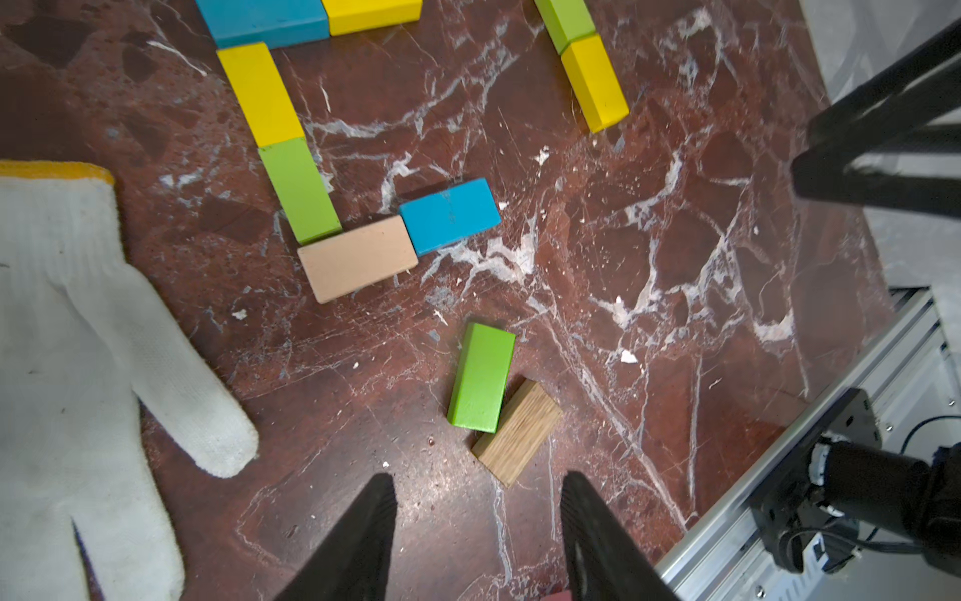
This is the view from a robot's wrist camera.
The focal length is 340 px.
How far sideways must you move the gripper to be aligned with the bright green block at pixel column 565, row 21? Round it.
Answer: right by 7 cm
How far sideways must you move the gripper to be aligned with the yellow block at pixel column 258, row 88? Round it.
Answer: left by 12 cm
how far is the bright green block at pixel column 565, row 21 off the gripper line vertically in the hand cam
Round it.
Answer: up by 15 cm
Before grasping, in my camera's picture, do I need to go up or down to point straight at the yellow block at pixel column 258, row 88?
Answer: up
Along the approach axis only, how far from the fingertips to the yellow block at pixel column 258, row 88? Round it.
Answer: 15 cm
